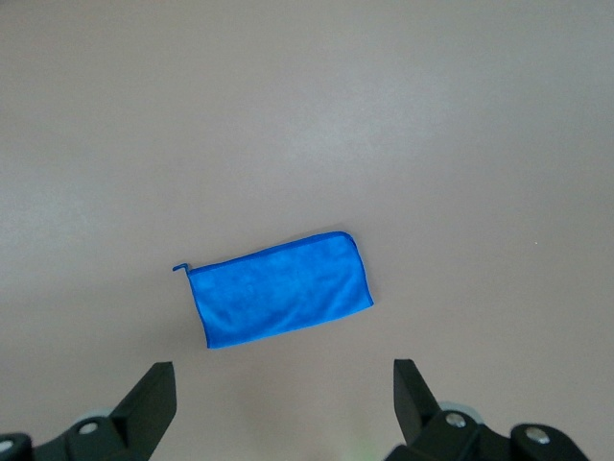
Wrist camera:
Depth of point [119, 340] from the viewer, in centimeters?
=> ~65.4 centimeters.
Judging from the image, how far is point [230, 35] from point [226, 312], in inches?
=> ~18.0 inches.
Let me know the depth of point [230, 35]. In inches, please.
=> ~22.9 inches.
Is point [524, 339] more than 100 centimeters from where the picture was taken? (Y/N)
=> N.
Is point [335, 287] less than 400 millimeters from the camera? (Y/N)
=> N.
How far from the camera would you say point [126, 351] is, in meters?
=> ~0.657 meters.
